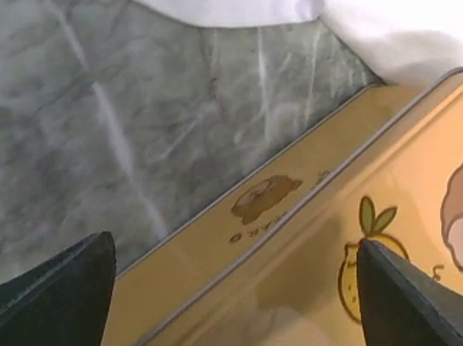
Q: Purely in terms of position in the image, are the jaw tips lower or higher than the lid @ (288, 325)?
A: higher
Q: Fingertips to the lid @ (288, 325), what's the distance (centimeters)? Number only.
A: 2.7
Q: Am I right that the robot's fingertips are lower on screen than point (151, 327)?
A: no
